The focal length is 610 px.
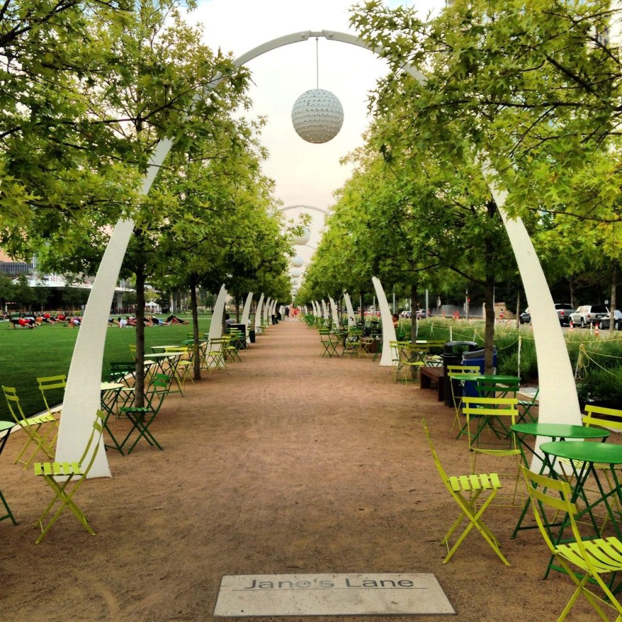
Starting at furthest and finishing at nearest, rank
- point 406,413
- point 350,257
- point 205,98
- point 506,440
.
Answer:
1. point 350,257
2. point 406,413
3. point 506,440
4. point 205,98

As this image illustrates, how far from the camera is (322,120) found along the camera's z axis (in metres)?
8.41

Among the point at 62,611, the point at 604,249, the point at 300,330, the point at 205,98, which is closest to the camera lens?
the point at 62,611

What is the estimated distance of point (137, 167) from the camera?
251 inches

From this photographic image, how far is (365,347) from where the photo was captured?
24359mm

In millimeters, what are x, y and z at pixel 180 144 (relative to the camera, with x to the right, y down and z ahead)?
(-1169, -1491, 5441)

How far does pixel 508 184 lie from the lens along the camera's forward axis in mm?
5855

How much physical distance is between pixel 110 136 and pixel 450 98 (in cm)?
315

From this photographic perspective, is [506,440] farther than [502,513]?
Yes

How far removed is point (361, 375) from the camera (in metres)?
17.4

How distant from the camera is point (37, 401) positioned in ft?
42.0

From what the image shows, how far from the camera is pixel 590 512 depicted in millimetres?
4422

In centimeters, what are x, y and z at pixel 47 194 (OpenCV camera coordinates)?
(-232, -103, 533)

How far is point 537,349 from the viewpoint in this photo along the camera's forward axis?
7.35 meters

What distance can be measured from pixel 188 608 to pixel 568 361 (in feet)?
17.4

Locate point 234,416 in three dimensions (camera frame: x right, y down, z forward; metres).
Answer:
(-1.39, 1.92, 10.96)

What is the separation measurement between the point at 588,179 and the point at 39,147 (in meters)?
5.78

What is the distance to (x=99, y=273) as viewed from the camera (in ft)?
24.0

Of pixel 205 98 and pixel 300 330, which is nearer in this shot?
pixel 205 98

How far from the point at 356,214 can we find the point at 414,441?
21.4 ft

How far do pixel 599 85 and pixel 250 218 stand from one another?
9.18 m

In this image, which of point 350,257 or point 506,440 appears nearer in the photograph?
point 506,440

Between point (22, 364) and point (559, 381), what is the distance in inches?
713
